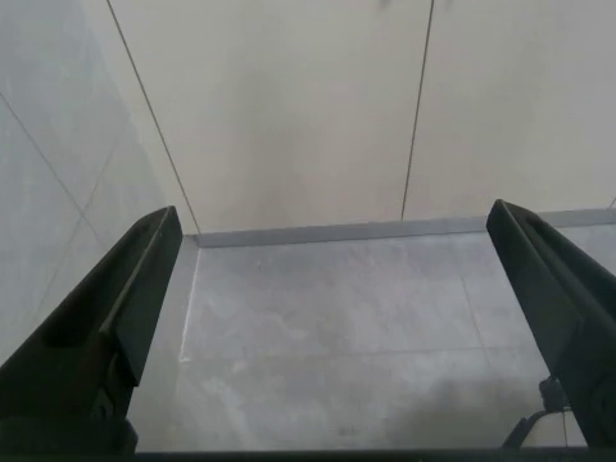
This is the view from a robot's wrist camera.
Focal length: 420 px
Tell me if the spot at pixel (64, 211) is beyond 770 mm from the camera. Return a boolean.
False
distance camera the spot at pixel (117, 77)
574 mm.
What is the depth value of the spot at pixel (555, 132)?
675 mm.
